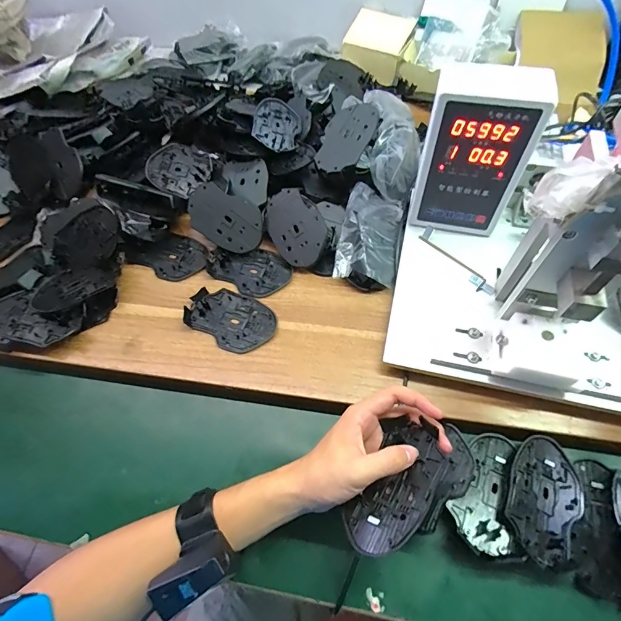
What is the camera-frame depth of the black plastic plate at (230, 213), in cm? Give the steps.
Opposite edges: (188, 201), (262, 239)
True size parallel to the image plane ≈ 11.4 cm
Size in pixels = √((262 − 188)² + (239 − 201)²) = 83 px
Focal length ≈ 380 px
Depth = focal length × true size / size in pixels = 380 × 11.4 / 83 = 52.2 cm
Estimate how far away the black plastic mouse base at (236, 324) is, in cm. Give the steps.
Opposite edges: (194, 294), (267, 342)
True size parallel to the image plane ≈ 10.9 cm
Size in pixels = √((267 − 194)² + (342 − 294)²) = 87 px
Depth = focal length × true size / size in pixels = 380 × 10.9 / 87 = 47.6 cm
